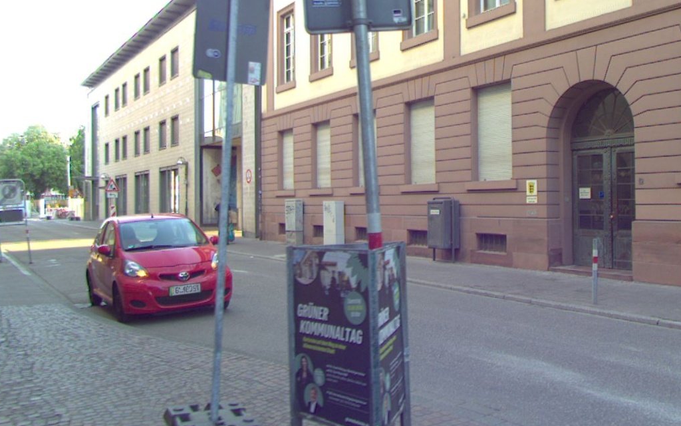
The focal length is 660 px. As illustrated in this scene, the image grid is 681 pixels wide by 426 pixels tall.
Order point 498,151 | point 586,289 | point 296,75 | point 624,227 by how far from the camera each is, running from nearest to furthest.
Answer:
point 586,289, point 624,227, point 498,151, point 296,75

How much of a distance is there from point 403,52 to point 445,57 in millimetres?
2044

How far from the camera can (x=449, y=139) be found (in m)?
16.2

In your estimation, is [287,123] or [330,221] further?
[287,123]

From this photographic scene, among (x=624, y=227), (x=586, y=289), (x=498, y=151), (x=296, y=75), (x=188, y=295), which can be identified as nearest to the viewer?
(x=188, y=295)

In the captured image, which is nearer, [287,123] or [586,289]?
[586,289]

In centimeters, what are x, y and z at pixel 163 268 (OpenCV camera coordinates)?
(-243, 73, 920)

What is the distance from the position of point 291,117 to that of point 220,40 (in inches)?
798

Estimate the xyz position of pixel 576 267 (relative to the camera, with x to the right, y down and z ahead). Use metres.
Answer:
(4.68, 1.04, 12.95)

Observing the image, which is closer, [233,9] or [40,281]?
[233,9]

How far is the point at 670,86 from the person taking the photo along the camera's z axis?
1116 cm

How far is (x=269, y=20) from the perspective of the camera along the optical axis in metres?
3.79

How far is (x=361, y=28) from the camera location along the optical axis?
11.4ft

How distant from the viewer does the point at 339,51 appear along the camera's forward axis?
68.6ft

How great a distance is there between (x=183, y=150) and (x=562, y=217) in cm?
2509

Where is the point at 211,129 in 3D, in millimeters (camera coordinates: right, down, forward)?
(-6178, -3877, 31812)

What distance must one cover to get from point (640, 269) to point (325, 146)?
12.4 meters

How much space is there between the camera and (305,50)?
22927mm

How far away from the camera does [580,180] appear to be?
13667 millimetres

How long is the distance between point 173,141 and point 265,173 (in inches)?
508

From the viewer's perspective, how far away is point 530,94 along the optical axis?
45.6 feet

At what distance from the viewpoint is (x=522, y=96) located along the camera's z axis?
1408 centimetres

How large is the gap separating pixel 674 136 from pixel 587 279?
2856 millimetres
